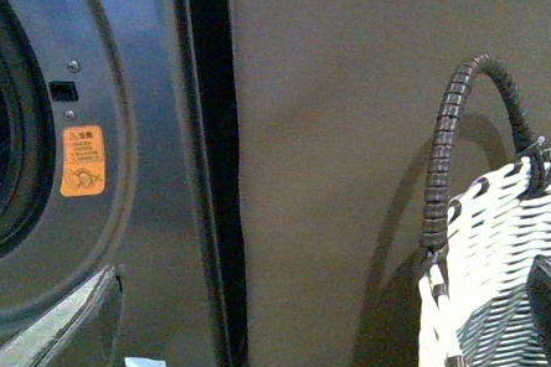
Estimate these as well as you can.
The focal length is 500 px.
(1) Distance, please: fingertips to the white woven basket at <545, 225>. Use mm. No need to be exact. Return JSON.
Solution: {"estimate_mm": 323}
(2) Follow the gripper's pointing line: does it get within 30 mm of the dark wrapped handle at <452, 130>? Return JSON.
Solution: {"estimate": false}
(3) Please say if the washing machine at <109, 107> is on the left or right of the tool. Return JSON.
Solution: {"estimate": "left"}
